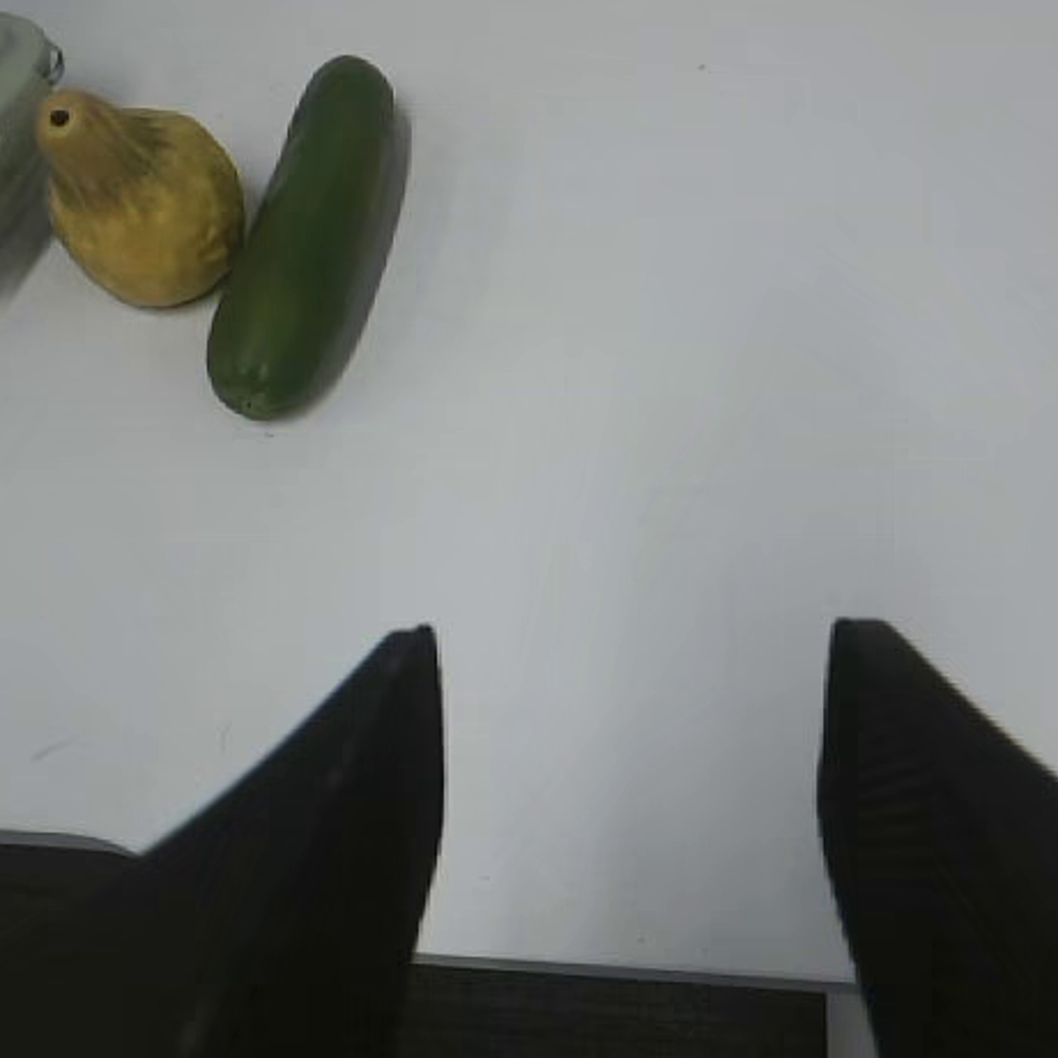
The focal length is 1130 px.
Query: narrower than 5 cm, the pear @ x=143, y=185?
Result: No.
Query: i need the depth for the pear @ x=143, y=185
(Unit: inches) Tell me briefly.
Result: The pear @ x=143, y=185 is at a depth of 15.5 in.
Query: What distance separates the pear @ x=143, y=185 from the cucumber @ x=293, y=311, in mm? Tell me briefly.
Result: The actual distance between the pear @ x=143, y=185 and the cucumber @ x=293, y=311 is close to 68 mm.
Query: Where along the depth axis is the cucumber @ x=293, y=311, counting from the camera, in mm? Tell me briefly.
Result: The cucumber @ x=293, y=311 lies at roughly 392 mm from the camera.
